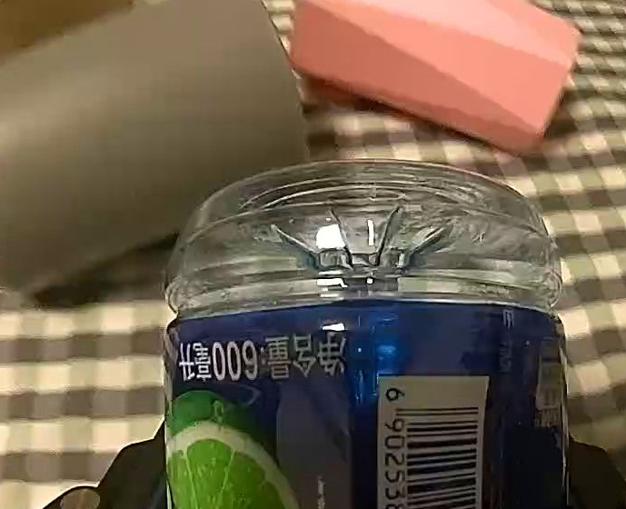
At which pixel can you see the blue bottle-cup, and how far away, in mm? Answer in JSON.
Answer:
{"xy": [364, 493], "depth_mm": 66}

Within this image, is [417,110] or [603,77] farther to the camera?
[603,77]

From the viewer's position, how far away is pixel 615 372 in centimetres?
15.0

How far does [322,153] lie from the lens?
201 millimetres

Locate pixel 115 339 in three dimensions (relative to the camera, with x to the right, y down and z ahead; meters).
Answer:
(-0.059, 0.025, 0.159)

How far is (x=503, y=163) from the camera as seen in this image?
199mm

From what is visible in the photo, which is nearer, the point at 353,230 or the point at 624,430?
the point at 353,230

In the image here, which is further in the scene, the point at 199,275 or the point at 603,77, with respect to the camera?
the point at 603,77

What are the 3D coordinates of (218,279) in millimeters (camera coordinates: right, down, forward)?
(-14, 4, 80)

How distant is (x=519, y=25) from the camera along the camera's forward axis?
16.6 cm

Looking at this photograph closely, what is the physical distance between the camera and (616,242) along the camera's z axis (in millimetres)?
177

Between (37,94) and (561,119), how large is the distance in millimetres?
193

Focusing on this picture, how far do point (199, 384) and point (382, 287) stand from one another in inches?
1.16

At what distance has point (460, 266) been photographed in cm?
7.6

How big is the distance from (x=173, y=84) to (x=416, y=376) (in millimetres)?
99

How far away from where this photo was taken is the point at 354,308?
0.072 m

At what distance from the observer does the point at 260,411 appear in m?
0.071

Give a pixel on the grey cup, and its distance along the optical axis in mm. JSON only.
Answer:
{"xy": [111, 135], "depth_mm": 131}

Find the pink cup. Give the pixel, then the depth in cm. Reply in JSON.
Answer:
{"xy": [440, 44], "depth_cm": 17.1}

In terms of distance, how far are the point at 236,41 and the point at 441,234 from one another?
88mm
